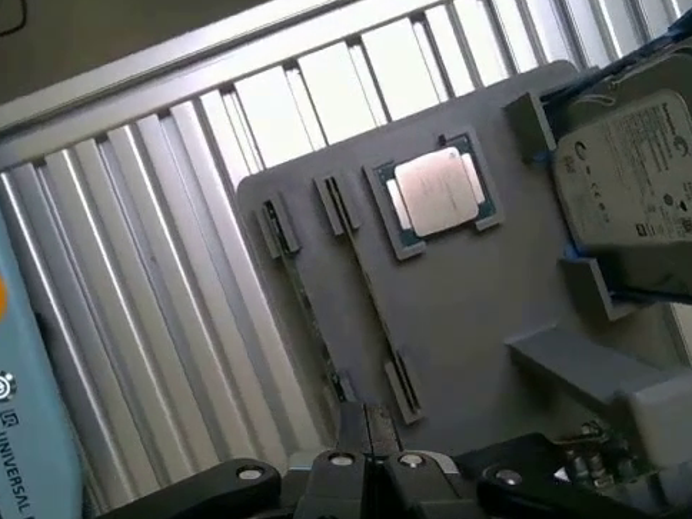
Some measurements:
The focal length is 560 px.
Q1. Work out how far the silver hard drive near (651, 185) is from the holder near (459, 299).
A: 480 millimeters
B: 122 millimeters
C: 242 millimeters
A1. B

Q2. Work out how far pixel (592, 160) is from the square processor chip near (438, 189).
A: 34 millimeters
B: 52 millimeters
C: 23 millimeters
D: 78 millimeters
A2. D

Q3. Work out how far pixel (205, 330) is from pixel (250, 396).
A: 48 millimeters
B: 23 millimeters
A3. A

Q4. Work out how far pixel (351, 253) is from pixel (654, 190).
A: 321 millimeters
B: 155 millimeters
A4. B

Q5. Work out how far pixel (306, 157) is from pixel (123, 275).
A: 266 millimeters
B: 186 millimeters
C: 130 millimeters
D: 91 millimeters
A5. C

Q6. Compute the depth of pixel (351, 253) in camera coordinates.
A: 328 millimeters
B: 115 millimeters
C: 554 millimeters
D: 194 millimeters
A6. A

Q7. Along the viewing direction, how far away is the holder near (459, 299)?
A: 330 millimeters
B: 199 millimeters
C: 120 millimeters
D: 549 millimeters
A7. A

Q8. Range to the square processor chip near (438, 189)?
A: 314 millimeters
B: 162 millimeters
A8. A

